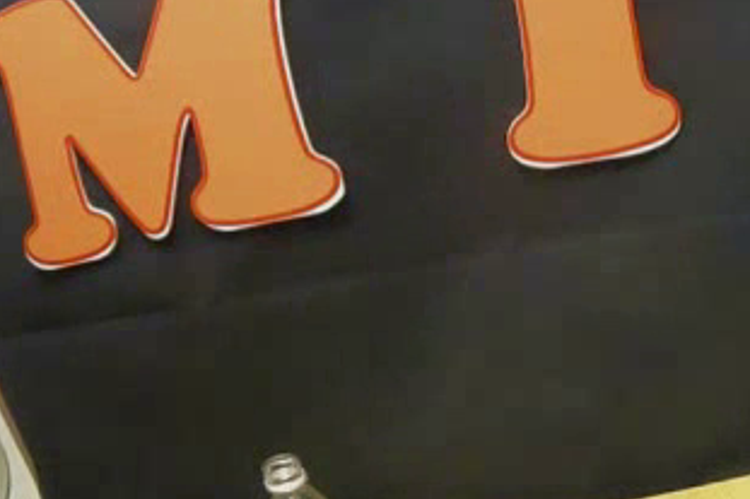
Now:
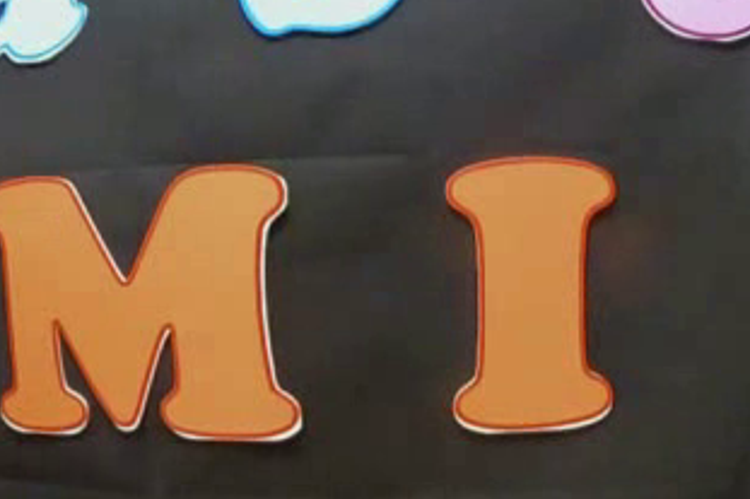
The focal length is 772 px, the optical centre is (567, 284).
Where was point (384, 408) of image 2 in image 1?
[432, 154]
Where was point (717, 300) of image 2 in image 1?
out of view
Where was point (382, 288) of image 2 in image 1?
[413, 32]
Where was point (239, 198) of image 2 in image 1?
out of view
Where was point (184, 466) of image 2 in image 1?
[224, 267]
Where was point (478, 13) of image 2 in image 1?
out of view
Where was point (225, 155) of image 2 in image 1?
out of view
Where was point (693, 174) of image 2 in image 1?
out of view
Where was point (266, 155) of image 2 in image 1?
out of view
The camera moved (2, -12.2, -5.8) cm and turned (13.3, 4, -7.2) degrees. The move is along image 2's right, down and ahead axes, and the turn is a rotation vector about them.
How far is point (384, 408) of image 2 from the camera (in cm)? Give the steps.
Same point in image 1: (432, 154)
Lens distortion: too large to triangulate
Depth ≈ 74.1 cm
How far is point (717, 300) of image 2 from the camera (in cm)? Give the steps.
Same point in image 1: out of view, so can't triangulate
Depth ≈ 79.1 cm
